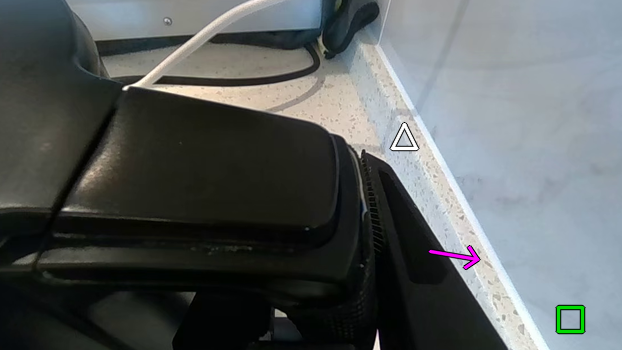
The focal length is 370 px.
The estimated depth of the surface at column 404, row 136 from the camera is 0.289 metres.
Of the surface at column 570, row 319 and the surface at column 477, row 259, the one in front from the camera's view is the surface at column 570, row 319.
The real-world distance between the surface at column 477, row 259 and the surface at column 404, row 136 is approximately 0.111 metres.
